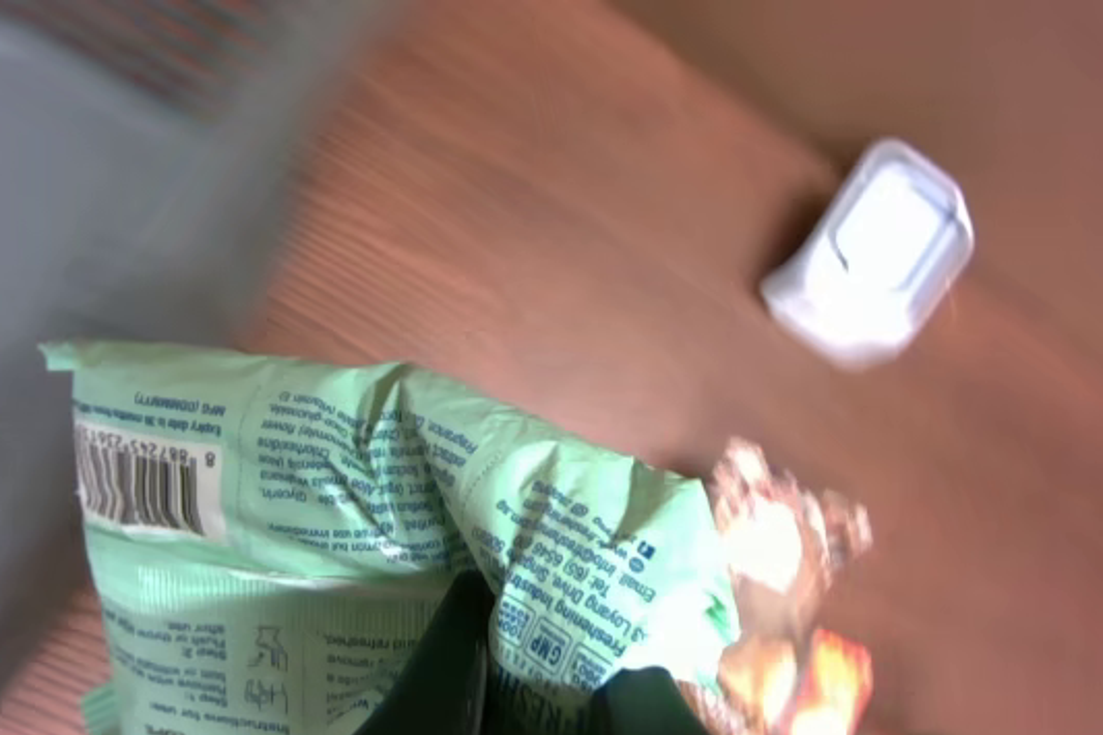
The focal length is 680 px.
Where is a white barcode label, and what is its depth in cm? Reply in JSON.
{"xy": [147, 477], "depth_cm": 10.3}
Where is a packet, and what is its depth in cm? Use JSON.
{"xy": [299, 487], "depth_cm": 9.7}
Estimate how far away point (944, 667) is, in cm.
52.2
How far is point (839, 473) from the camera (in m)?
0.52
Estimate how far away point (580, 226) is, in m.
0.49
